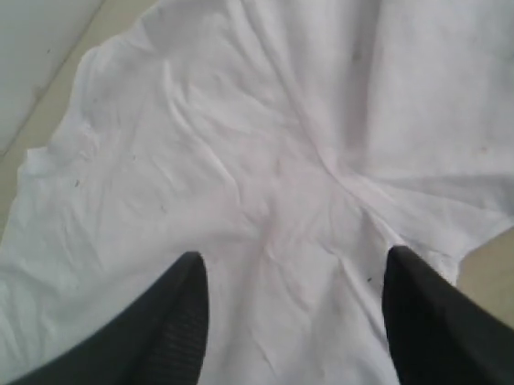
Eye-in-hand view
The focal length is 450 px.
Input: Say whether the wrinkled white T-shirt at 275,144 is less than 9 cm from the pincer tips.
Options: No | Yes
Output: No
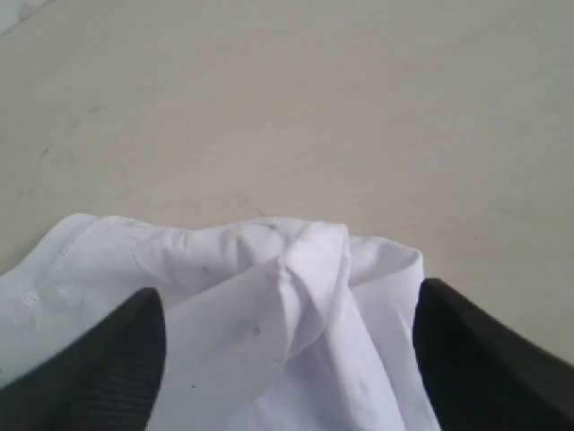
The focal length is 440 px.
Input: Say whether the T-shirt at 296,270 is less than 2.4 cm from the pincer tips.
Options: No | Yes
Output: No
